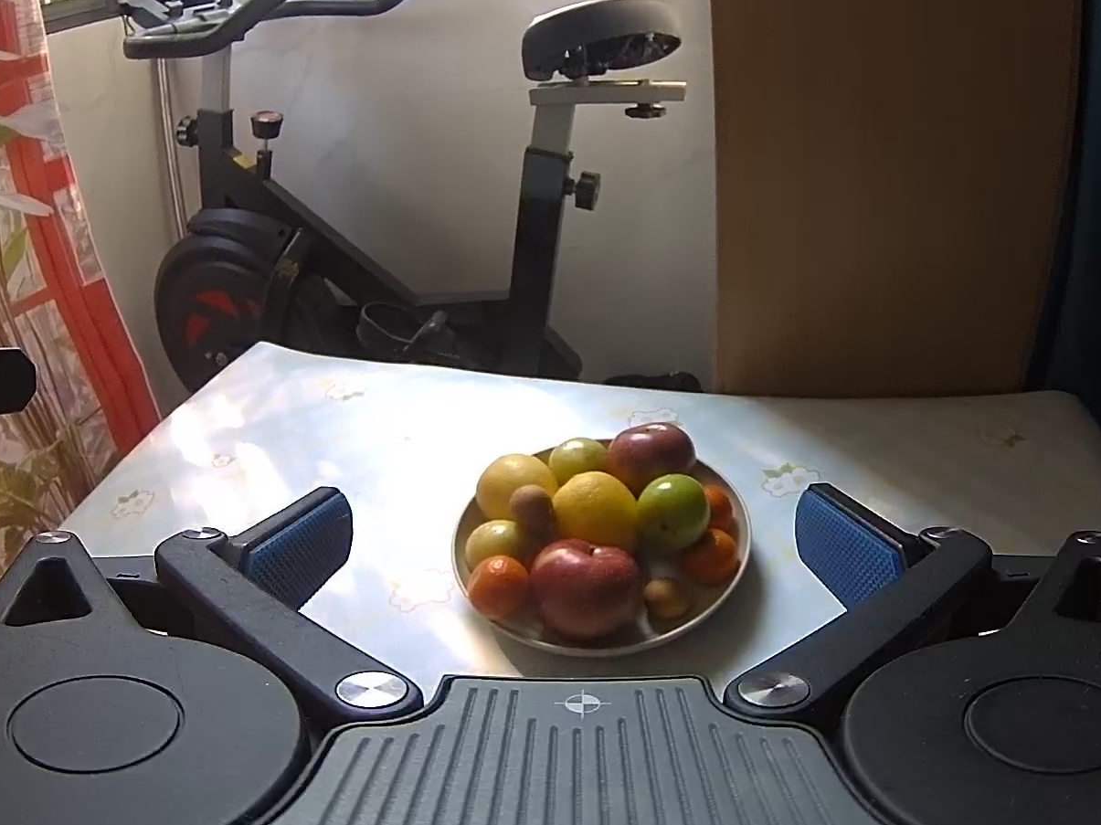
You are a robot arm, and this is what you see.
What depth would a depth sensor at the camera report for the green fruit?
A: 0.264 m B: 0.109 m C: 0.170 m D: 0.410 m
D

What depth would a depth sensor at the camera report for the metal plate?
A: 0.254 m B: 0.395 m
B

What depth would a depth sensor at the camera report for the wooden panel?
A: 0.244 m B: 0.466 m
B

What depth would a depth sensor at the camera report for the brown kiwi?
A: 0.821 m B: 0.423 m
B

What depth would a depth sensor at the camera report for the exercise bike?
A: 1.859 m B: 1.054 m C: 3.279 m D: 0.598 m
B

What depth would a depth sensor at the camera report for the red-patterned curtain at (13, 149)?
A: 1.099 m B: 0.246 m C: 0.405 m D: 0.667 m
D

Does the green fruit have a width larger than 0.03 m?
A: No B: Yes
B

